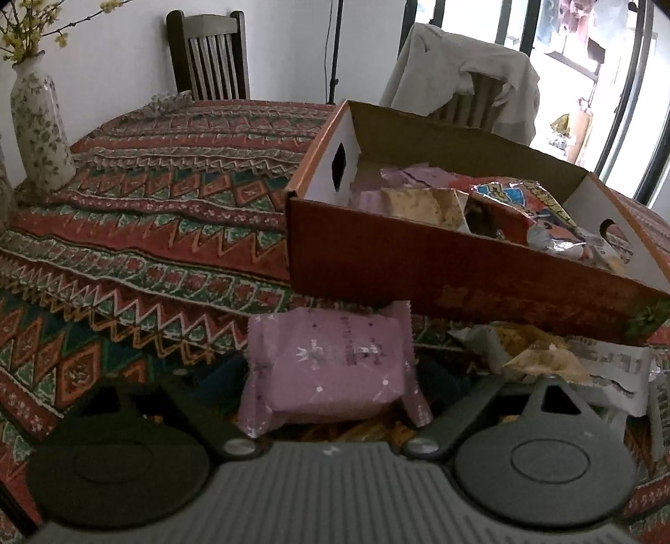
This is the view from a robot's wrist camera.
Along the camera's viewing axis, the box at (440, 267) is 15.8 centimetres out.
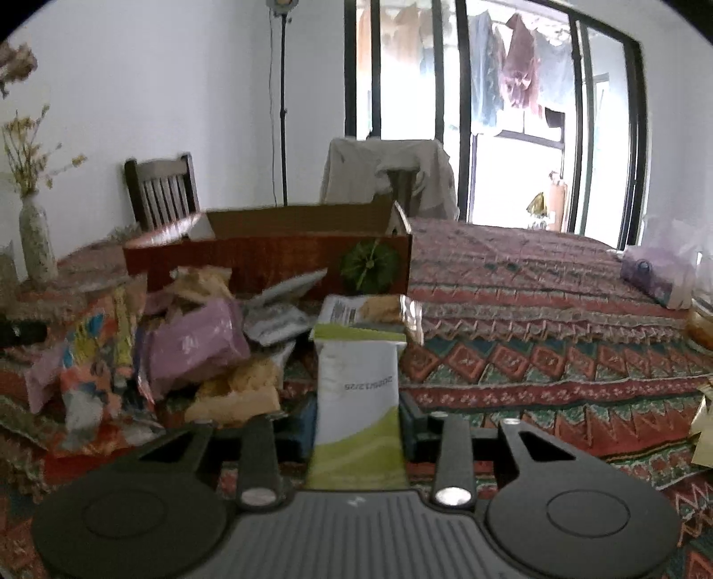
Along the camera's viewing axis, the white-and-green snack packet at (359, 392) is 12.0 centimetres out.
